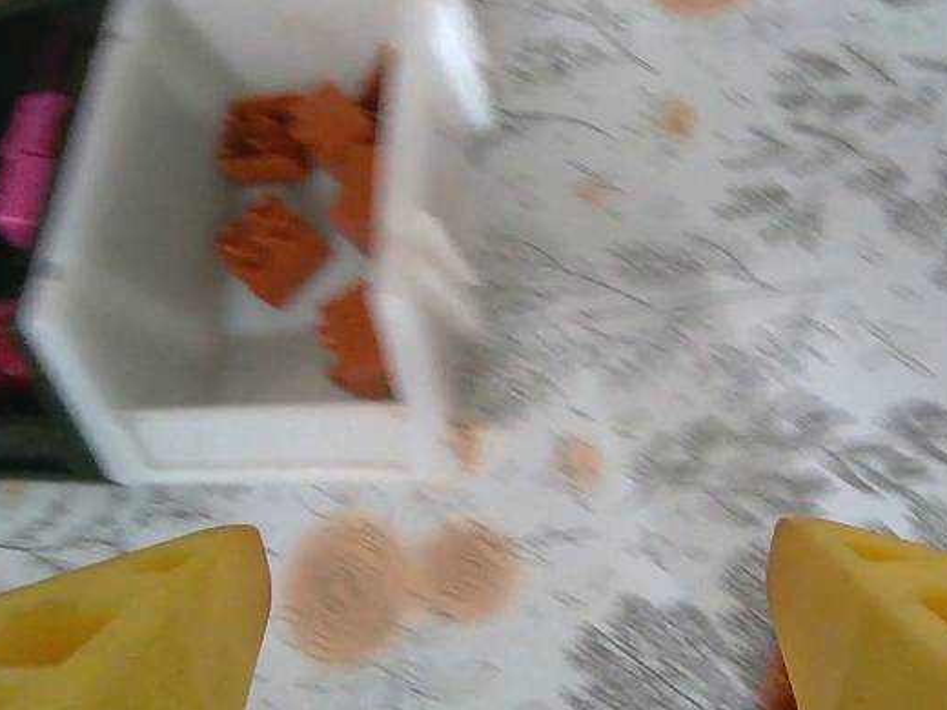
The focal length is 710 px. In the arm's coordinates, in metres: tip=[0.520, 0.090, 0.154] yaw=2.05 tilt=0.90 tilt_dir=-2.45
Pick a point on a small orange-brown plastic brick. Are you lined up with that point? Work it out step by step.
Small orange-brown plastic brick: pixel (356, 197)
Where the gripper would land if lowered straight down: (633, 588)
Error right in the image ≈ -0.081 m
Error up in the image ≈ 0.129 m
Image right, in the arm's axes = (cos(yaw), sin(yaw)) = (cos(2.05), sin(2.05)) = (-0.461, 0.887)
Image up, in the arm's axes = (-sin(yaw), cos(yaw)) = (-0.887, -0.461)
Move = error right * image right + error up * image up = -0.081 * (-0.461, 0.887) + 0.129 * (-0.887, -0.461) = (-0.077, -0.131) m
Goal = tip + move = (0.520, 0.090) + (-0.077, -0.131) = (0.443, -0.041) m
Distance to move = sqrt((-0.077)^2 + (-0.131)^2) = 0.152 m
Lined up (within 0.02 m)? 0.152 >= 0.02, so no
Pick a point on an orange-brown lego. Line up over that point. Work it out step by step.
Orange-brown lego: pixel (272, 250)
Where the gripper would land if lowered straight down: (633, 588)
Error right in the image ≈ -0.120 m
Error up in the image ≈ 0.119 m
Image right, in the arm's axes = (cos(yaw), sin(yaw)) = (cos(2.05), sin(2.05)) = (-0.461, 0.887)
Image up, in the arm's axes = (-sin(yaw), cos(yaw)) = (-0.887, -0.461)
Move = error right * image right + error up * image up = -0.120 * (-0.461, 0.887) + 0.119 * (-0.887, -0.461) = (-0.050, -0.161) m
Goal = tip + move = (0.520, 0.090) + (-0.050, -0.161) = (0.470, -0.071) m
Distance to move = sqrt((-0.050)^2 + (-0.161)^2) = 0.169 m
Lined up to begin with (within 0.02 m)? 0.169 >= 0.02, so no
